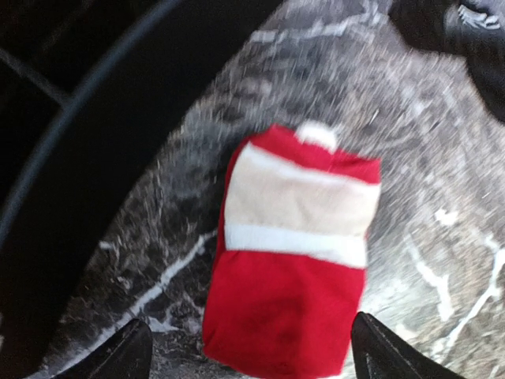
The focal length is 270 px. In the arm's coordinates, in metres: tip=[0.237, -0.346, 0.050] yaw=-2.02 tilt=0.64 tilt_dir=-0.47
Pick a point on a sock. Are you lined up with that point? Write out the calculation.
Sock: at (298, 207)
Spot straight below the gripper: (251, 323)
Offset right in the picture ~ 0.024 m
Offset up in the picture ~ 0.052 m
Picture right, in the arm's axes = (cos(yaw), sin(yaw)) = (cos(-2.02), sin(-2.02)) = (-0.434, -0.901)
Picture up, in the arm's axes = (-sin(yaw), cos(yaw)) = (0.901, -0.434)
Move = offset right * picture right + offset up * picture up = 0.024 * (-0.434, -0.901) + 0.052 * (0.901, -0.434) = (0.036, -0.044) m
Target = tip + move = (0.237, -0.346) + (0.036, -0.044) = (0.273, -0.390) m
Length of the move = sqrt(0.036**2 + (-0.044)**2) = 0.057 m
Lined up (within 0.02 m)? 0.057 >= 0.02, so no
